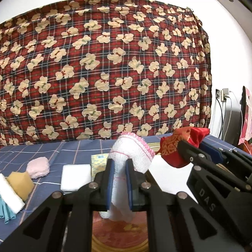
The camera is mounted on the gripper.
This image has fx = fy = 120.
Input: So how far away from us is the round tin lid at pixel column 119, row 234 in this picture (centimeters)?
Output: Around 8.6 cm.
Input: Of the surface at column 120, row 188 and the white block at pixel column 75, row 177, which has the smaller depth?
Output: Closer: the surface at column 120, row 188
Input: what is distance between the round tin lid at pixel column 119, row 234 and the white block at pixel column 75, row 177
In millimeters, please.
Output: Estimated: 131 mm.
